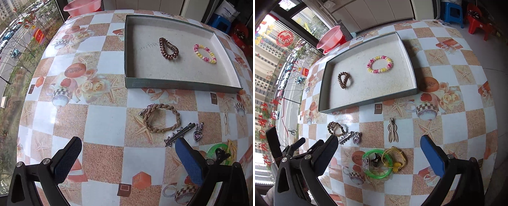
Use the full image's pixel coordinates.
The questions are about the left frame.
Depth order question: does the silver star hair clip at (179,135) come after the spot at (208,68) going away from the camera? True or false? False.
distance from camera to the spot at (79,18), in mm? Approximately 291 mm.
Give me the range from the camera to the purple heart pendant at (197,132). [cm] Approximately 16.2 cm.
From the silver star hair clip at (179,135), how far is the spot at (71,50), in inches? Approximately 11.8 in.
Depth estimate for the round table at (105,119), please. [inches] Approximately 7.1 in.
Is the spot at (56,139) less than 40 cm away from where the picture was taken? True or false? True.
